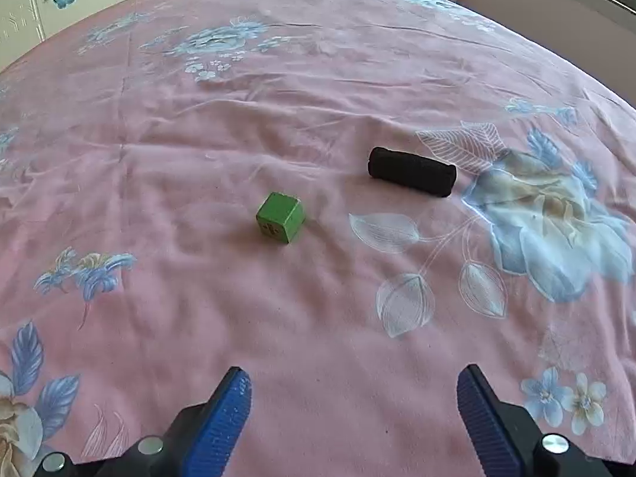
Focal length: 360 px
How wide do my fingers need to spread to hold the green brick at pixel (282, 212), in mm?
38 mm

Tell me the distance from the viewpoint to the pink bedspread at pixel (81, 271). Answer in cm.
28.0 cm

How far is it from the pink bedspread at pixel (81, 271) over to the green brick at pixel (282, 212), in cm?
21.3 cm

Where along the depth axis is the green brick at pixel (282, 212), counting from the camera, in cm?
29.8 cm

